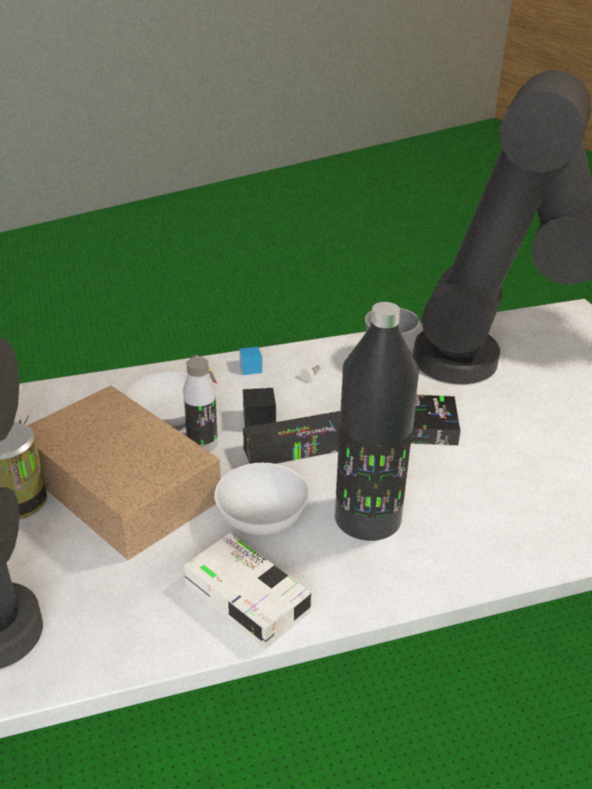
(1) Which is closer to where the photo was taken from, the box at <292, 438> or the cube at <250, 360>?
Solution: Depth-wise, of the box at <292, 438> and the cube at <250, 360>, the nearer is the box.
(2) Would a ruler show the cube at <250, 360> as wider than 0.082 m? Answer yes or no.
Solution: no
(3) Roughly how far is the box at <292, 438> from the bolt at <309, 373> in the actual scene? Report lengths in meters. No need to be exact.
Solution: A string stretched from the box at <292, 438> to the bolt at <309, 373> would measure 0.2 m.
